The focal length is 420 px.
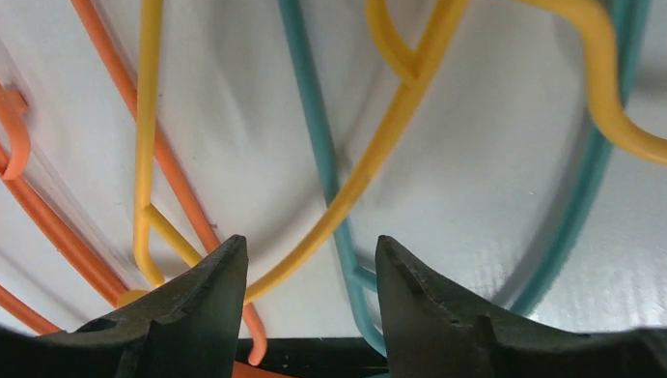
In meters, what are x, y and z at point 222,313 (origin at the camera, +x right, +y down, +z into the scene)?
(-0.027, 0.031, 0.101)

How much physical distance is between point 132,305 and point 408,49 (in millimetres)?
97

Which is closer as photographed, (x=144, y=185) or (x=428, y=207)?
(x=428, y=207)

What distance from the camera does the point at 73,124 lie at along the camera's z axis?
0.193m

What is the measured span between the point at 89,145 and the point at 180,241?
68 millimetres

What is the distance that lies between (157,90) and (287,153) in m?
0.061

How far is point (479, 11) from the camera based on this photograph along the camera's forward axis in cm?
11.9

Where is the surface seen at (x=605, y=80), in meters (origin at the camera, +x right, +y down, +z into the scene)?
(0.069, -0.027, 0.108)

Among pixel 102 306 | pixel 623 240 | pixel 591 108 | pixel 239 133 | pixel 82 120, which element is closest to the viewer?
pixel 591 108

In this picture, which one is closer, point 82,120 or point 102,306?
point 82,120

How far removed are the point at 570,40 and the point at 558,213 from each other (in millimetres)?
54

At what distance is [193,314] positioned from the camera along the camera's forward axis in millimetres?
79

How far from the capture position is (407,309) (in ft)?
0.316

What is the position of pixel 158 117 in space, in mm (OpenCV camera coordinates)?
(-75, -30, 174)

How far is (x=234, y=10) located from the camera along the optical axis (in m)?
0.142

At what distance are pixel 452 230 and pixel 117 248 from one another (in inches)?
7.05

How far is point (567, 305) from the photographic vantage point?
0.152 m

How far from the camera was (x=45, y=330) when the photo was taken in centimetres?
26.4

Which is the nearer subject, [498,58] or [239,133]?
[498,58]

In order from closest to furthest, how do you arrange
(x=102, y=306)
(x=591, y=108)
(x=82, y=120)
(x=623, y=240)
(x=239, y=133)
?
(x=591, y=108) → (x=623, y=240) → (x=239, y=133) → (x=82, y=120) → (x=102, y=306)

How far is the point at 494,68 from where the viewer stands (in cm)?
12.5

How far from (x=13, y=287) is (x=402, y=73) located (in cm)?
32.1

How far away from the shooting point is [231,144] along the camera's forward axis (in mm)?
168
